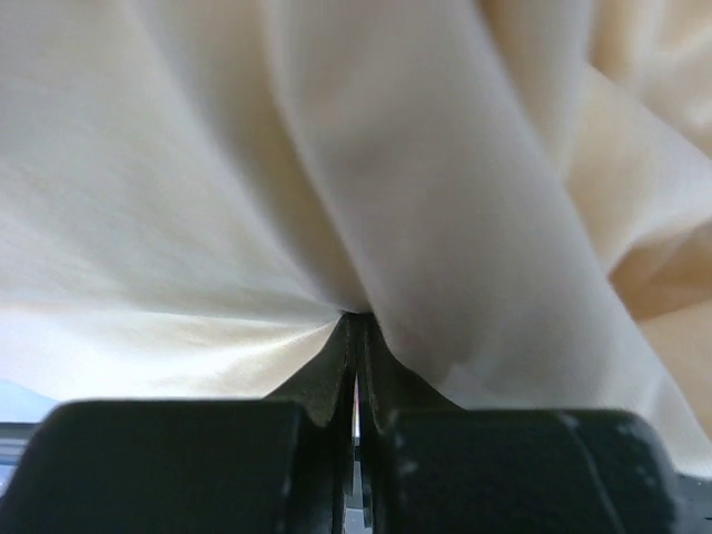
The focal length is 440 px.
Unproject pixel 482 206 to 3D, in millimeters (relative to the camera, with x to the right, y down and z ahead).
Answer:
(29, -15, 105)

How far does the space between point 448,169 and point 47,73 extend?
9.6 centimetres

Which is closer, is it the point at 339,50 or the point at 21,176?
the point at 339,50

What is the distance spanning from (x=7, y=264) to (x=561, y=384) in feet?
0.566

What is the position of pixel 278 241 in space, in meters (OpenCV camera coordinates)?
(-0.023, -0.008, 0.122)

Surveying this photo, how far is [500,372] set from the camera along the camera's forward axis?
137 millimetres

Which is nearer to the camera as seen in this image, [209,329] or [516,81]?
[516,81]

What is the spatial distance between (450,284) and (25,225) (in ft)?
0.398

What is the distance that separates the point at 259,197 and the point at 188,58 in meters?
0.035

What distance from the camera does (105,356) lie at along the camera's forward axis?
16.0 centimetres

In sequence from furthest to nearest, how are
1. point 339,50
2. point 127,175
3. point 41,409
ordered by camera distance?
point 41,409, point 127,175, point 339,50

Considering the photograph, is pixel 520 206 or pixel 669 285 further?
pixel 669 285

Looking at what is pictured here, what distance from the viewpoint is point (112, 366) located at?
0.162 m

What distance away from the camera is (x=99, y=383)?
168 millimetres

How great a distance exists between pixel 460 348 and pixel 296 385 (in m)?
0.064

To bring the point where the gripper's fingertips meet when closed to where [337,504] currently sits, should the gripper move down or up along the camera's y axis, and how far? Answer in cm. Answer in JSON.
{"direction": "down", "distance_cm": 1.6}

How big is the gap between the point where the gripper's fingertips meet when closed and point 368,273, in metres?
0.032

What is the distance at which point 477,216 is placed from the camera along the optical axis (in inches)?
4.20

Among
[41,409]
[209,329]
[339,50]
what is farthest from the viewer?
[41,409]

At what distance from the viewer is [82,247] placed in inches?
4.99

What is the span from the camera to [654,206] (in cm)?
10.9

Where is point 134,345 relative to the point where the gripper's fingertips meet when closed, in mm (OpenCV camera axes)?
(-80, 9, 6)

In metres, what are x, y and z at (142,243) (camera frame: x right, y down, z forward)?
(-0.063, -0.007, 0.124)

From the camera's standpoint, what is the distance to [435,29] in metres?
0.085

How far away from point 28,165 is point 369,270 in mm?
95

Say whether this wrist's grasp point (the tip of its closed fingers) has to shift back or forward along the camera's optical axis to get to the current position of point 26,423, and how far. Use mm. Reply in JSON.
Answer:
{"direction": "forward", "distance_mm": 176}

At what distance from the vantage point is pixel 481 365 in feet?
0.448
